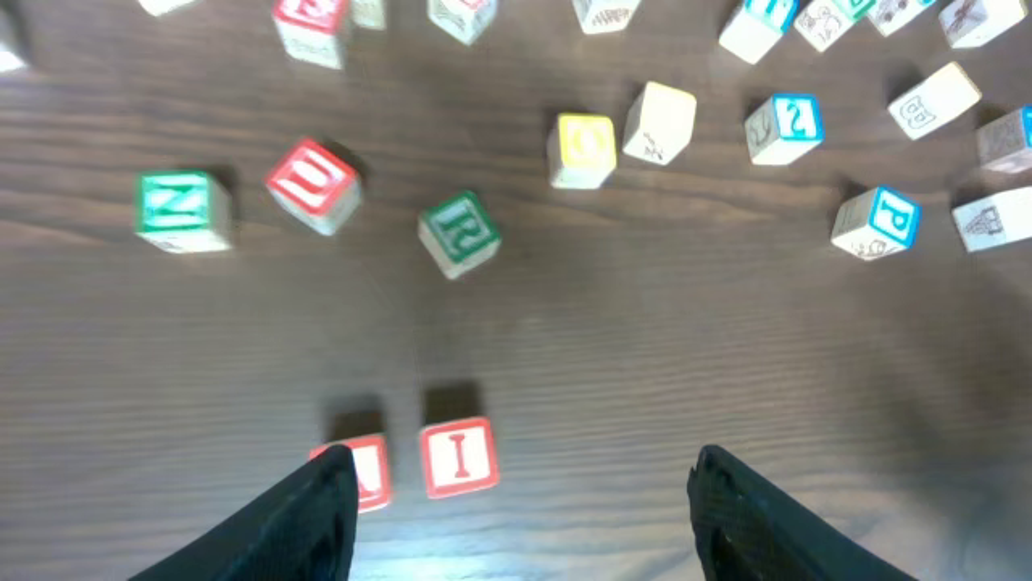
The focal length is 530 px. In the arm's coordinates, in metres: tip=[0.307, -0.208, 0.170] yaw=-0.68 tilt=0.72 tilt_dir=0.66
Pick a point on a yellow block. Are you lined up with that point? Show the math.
Yellow block: at (584, 149)
Going straight down, the gripper lands at: (451, 442)
Offset right in the picture: about 0.063 m
Offset up in the picture: about 0.150 m
Picture right, in the arm's axes = (cos(yaw), sin(yaw)) = (cos(-0.68), sin(-0.68)) = (0.778, -0.629)
Picture up, in the arm's axes = (-sin(yaw), cos(yaw)) = (0.629, 0.778)
Move = offset right * picture right + offset up * picture up = 0.063 * (0.778, -0.629) + 0.150 * (0.629, 0.778) = (0.143, 0.077) m
New position = tip + move = (0.307, -0.208) + (0.143, 0.077) = (0.450, -0.131) m
Distance to move = sqrt(0.143^2 + 0.077^2) = 0.162 m
Lined up (within 0.02 m)? 0.162 >= 0.02, so no
